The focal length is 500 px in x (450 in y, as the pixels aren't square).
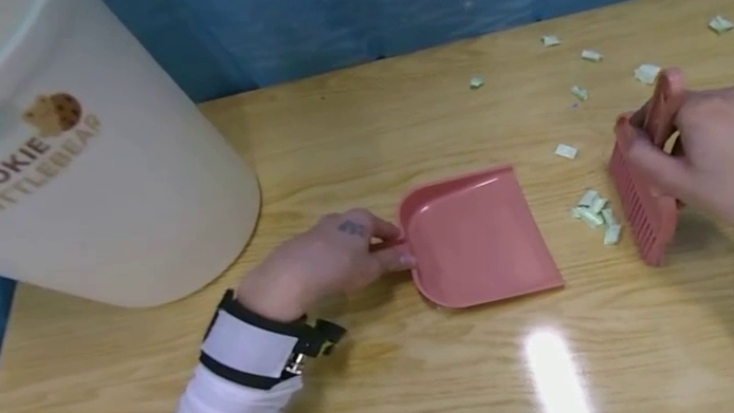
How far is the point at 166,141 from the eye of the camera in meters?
0.49

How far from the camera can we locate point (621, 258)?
16.02 inches

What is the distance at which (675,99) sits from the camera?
0.28 m

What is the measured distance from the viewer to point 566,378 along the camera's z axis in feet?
1.21

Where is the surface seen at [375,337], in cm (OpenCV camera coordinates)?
(0.7, 13.1, 44.4)

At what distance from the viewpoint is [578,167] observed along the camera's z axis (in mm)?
468

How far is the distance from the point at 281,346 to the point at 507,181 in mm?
277

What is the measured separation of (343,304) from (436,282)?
0.297ft

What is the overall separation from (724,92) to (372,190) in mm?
328

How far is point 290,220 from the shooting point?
1.770ft

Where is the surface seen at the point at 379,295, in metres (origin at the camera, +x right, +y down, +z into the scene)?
(0.011, 0.093, 0.464)

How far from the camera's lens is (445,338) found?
16.70 inches

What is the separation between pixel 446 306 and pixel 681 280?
0.20m

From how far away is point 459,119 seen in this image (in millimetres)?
540

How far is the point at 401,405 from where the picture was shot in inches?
15.88

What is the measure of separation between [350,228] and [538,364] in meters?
0.20

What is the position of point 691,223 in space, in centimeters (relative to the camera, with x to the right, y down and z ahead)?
(27.3, 1.5, 39.2)
